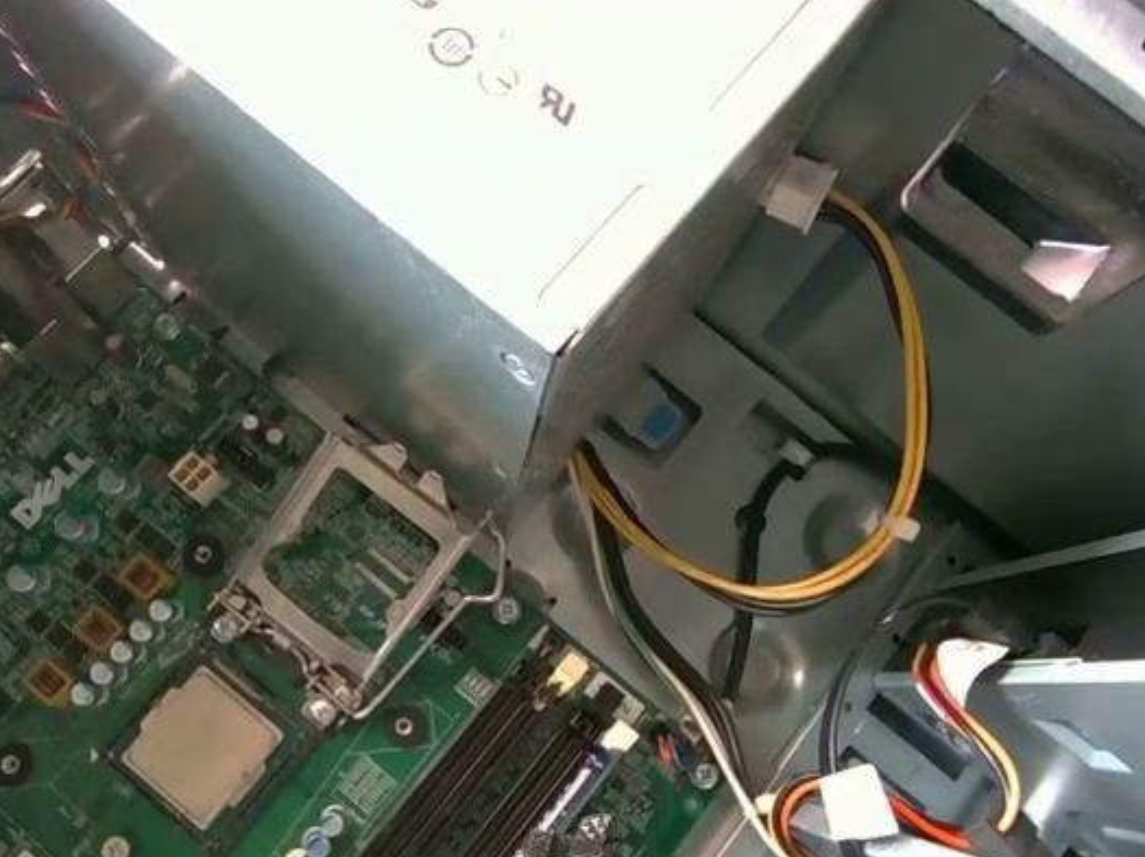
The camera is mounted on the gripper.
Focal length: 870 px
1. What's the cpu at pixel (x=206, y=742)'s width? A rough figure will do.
0.03 meters
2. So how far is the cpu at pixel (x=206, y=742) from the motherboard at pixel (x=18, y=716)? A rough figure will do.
0.05 meters
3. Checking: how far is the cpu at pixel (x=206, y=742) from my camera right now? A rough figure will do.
0.23 meters
